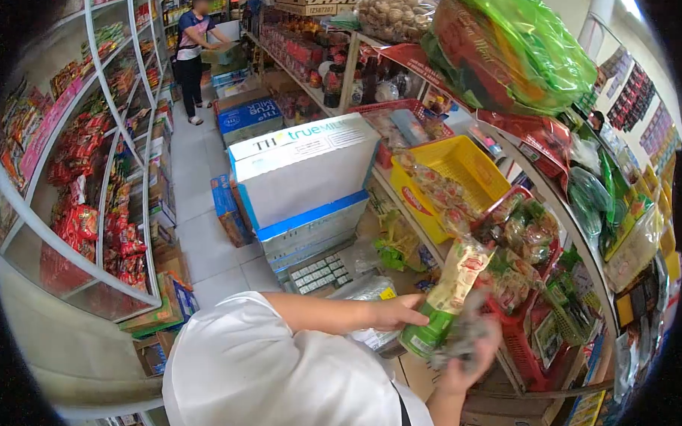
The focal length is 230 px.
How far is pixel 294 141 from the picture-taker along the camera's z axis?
56.3 cm

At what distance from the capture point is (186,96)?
1974mm

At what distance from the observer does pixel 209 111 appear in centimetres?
222.1

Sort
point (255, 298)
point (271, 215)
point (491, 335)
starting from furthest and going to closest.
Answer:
point (271, 215) → point (255, 298) → point (491, 335)

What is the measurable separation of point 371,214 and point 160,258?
1128 mm

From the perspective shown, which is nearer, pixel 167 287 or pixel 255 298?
pixel 255 298

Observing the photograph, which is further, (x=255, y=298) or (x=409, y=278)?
(x=409, y=278)

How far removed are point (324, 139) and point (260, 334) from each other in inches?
19.36

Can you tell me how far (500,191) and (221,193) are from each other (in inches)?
53.57

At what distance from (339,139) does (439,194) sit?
0.953 ft

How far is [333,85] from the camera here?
0.792 metres

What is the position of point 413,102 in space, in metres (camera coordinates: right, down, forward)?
(0.324, -0.488, 0.907)

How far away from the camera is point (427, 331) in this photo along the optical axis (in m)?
0.292

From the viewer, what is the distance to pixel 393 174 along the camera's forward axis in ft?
2.205

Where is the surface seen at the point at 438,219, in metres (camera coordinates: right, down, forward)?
(0.253, 0.019, 0.560)

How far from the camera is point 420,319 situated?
297 mm

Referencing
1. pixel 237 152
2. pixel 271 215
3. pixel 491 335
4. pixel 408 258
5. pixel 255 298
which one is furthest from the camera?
pixel 408 258

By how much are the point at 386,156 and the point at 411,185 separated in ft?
0.483

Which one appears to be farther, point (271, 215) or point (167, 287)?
point (167, 287)

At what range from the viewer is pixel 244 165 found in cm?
50.1

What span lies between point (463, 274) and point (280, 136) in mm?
523

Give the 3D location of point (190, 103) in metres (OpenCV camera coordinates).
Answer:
(-1.768, -1.253, 2.032)

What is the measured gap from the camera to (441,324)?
28.5 centimetres
